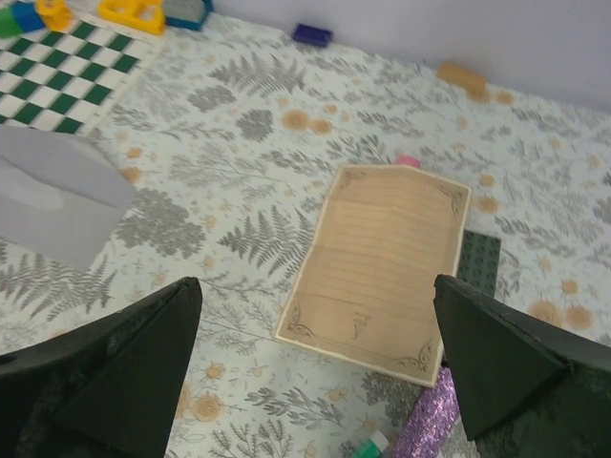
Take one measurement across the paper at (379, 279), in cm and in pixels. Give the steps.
True size ~ 24.9 cm
Edge pixels: (353, 362), (415, 169)
Apparent size = sqrt((415 - 353)**2 + (362 - 169)**2) = 203 px
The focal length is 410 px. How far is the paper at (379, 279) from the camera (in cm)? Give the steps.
Distance = focal length * true size / apparent size = 410 * 24.9 / 203 = 50.3 cm
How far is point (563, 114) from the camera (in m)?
0.629
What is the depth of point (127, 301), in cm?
49.6
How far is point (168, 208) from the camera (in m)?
0.553
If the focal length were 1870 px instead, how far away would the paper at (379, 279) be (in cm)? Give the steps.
Distance = focal length * true size / apparent size = 1870 * 24.9 / 203 = 229.4 cm
